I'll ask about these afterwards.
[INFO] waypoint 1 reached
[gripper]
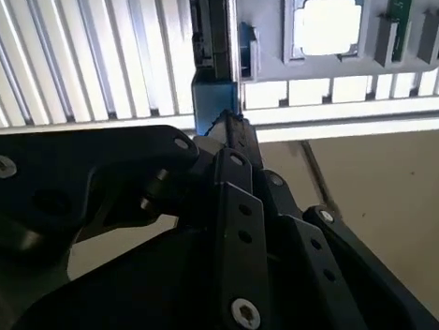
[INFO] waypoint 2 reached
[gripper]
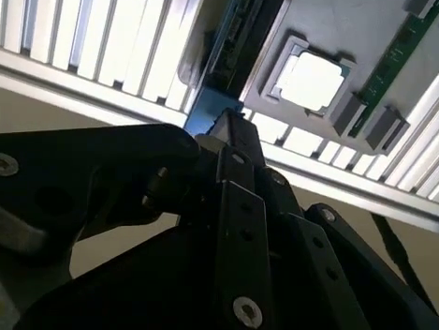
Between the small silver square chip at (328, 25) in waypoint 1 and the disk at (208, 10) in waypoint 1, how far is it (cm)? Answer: 16
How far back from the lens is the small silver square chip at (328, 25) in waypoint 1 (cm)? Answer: 28
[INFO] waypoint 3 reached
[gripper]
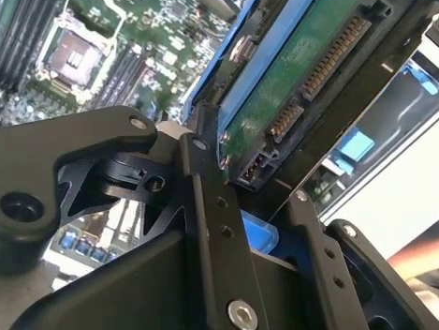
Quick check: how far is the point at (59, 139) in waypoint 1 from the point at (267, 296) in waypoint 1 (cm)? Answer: 6
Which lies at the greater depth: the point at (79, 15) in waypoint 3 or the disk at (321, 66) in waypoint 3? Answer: point at (79, 15) in waypoint 3
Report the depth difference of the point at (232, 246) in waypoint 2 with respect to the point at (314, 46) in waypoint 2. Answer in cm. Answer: -22
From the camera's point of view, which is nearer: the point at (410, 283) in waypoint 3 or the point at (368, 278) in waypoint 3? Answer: point at (368, 278) in waypoint 3
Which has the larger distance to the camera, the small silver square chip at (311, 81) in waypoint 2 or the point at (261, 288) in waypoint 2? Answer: small silver square chip at (311, 81) in waypoint 2
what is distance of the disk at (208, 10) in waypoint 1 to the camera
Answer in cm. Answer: 15
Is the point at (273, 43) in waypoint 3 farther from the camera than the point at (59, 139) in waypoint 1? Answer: Yes.
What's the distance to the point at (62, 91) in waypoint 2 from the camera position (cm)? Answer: 33
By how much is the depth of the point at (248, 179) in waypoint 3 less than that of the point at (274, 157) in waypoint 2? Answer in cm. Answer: 25
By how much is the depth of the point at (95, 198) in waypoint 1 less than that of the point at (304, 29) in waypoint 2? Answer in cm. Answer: 20
